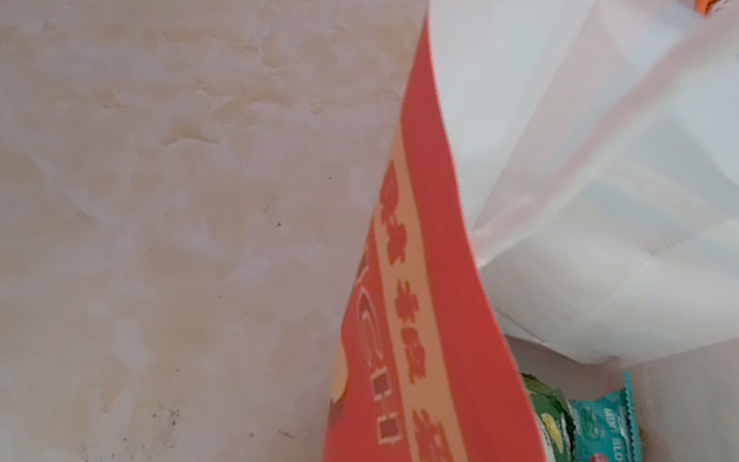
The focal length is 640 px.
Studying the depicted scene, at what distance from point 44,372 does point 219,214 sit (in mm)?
104

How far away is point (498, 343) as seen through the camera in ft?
0.266

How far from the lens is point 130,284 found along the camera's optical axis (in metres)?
0.352

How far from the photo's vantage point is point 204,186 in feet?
1.225

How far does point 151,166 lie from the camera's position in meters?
0.374

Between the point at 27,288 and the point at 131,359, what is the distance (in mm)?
57

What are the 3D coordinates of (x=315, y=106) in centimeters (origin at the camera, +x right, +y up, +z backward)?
(-2.6, 6.6, -39.5)

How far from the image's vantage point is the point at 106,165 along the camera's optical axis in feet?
1.222

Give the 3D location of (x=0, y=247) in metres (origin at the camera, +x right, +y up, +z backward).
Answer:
(-0.168, -0.010, -0.354)

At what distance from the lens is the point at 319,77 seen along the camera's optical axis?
40.2 centimetres

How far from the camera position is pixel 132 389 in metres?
0.335

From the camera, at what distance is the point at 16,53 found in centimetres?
38.9

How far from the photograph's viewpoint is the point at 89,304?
0.348 meters

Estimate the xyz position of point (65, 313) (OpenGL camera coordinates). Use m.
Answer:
(-0.139, -0.039, -0.345)

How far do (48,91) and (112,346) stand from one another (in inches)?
5.19
